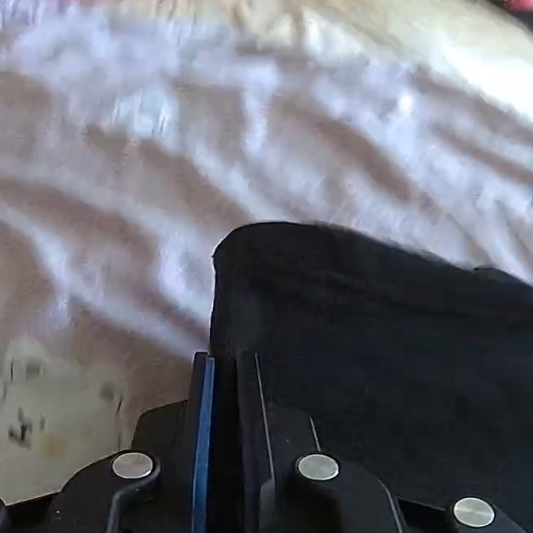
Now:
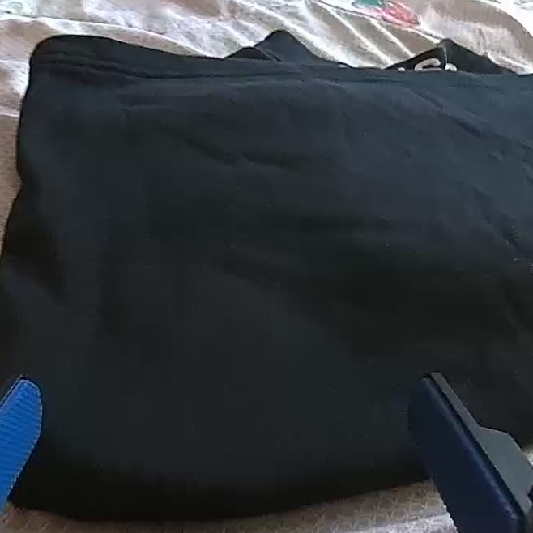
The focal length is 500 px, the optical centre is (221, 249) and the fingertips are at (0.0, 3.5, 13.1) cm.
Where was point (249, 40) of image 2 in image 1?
[449, 253]
